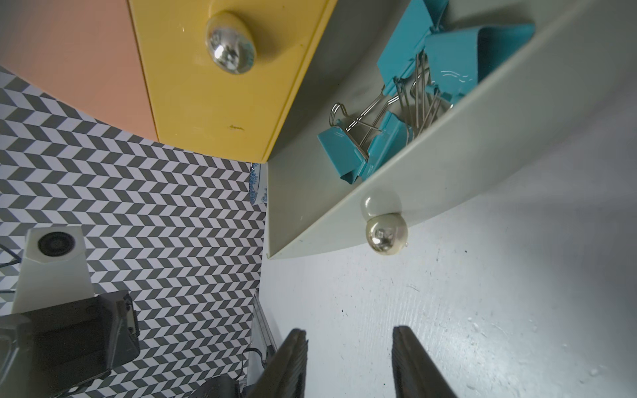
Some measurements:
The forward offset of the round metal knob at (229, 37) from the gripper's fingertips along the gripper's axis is 5 cm.
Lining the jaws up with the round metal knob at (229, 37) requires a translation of 5 cm to the left and 11 cm up.
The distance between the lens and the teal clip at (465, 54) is 9 cm.
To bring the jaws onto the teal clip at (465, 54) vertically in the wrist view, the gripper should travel 10 cm up.
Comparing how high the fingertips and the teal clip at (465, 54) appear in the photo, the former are lower.
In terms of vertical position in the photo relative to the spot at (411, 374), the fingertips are further up.
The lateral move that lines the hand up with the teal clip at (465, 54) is 5 cm to the right.
